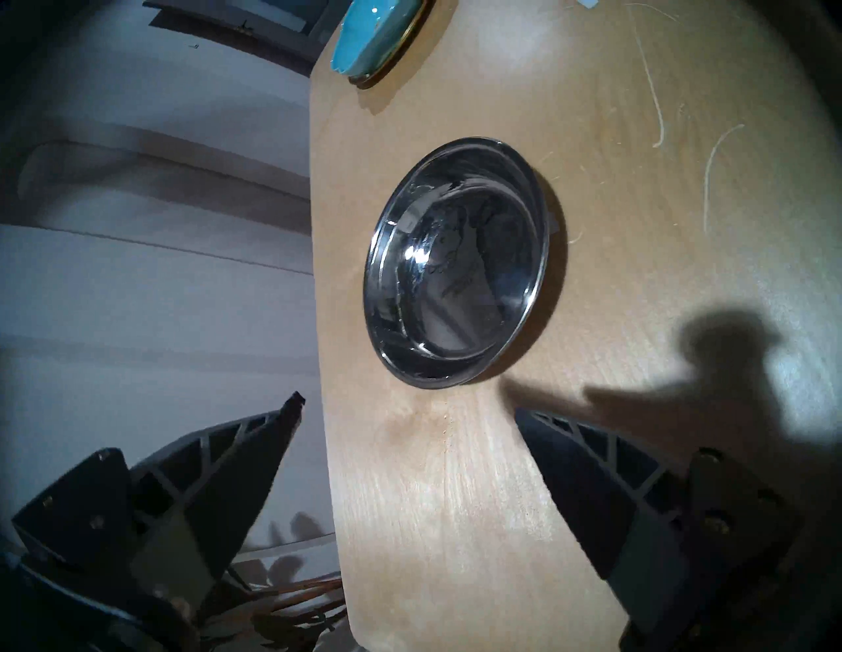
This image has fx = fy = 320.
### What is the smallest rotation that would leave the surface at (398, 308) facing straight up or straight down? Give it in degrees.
Roughly 51°.

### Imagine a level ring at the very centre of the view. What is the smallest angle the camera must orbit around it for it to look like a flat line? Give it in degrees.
Roughly 41°.

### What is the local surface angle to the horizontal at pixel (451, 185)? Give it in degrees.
Roughly 54°.

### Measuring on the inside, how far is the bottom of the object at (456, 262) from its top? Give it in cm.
Roughly 3.8 centimeters.

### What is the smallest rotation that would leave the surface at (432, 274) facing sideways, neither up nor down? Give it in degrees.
Roughly 89°.

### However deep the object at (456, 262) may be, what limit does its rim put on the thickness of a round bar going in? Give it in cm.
Roughly 18.3 centimeters.

